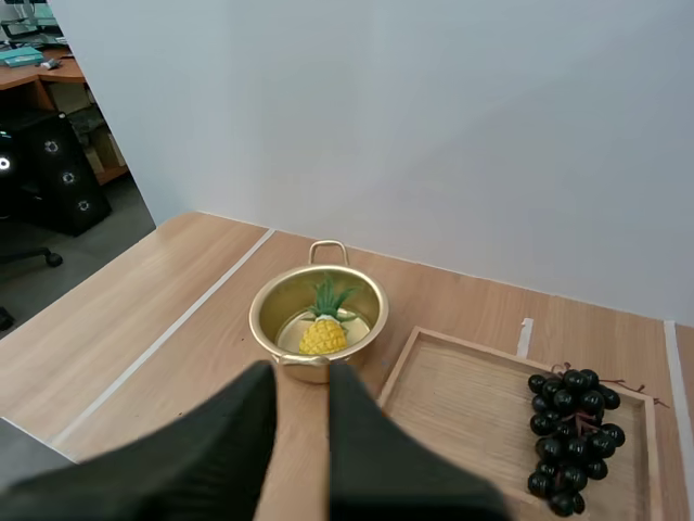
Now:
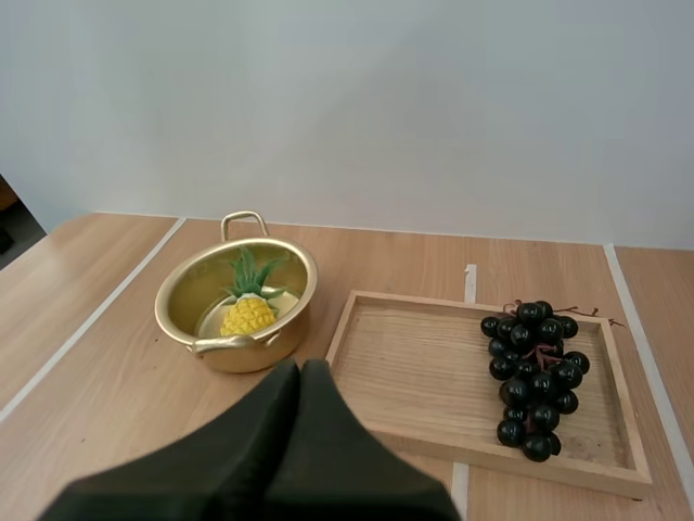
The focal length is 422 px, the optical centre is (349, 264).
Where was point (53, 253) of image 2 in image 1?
[162, 245]
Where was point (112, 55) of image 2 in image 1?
[241, 92]
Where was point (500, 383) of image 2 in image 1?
[537, 438]
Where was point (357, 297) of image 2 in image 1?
[419, 333]
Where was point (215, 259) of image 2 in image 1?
[301, 279]
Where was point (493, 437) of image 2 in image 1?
[523, 485]
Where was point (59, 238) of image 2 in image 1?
[166, 232]
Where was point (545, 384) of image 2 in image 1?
[579, 449]
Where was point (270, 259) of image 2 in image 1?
[348, 287]
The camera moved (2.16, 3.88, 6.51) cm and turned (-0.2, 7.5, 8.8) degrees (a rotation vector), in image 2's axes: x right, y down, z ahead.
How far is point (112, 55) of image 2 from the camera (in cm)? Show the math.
Match in image 1: (241, 92)
Lens distortion: small
With the camera's turn undone = (241, 92) rotated by (0.2, -7.5, -8.8) degrees = (153, 106)
Disparity in y = 106 − 55 = 51 px
Pixels from centre = 106 − 264 = -158 px
Depth = (focal length × move down − pixels from centre × move ahead) ÷ disparity = (422 × 3.88 − (-158) × 6.51) ÷ 51 = (1637.36 − (-1028.58)) ÷ 51 = 2665.94 ÷ 51 = 52.3 cm
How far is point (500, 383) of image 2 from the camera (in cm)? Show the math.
Match in image 1: (537, 438)
Lens distortion: small
With the camera's turn undone = (537, 438) rotated by (0.2, -7.5, -8.8) degrees = (497, 402)
Disparity in y = 402 − 383 = 19 px
Pixels from centre = 402 − 264 = 138 px
Depth = (focal length × move down − pixels from centre × move ahead) ÷ disparity = (422 × 3.88 − 138 × 6.51) ÷ 19 = (1637.36 − 898.38) ÷ 19 = 738.98 ÷ 19 = 38.9 cm
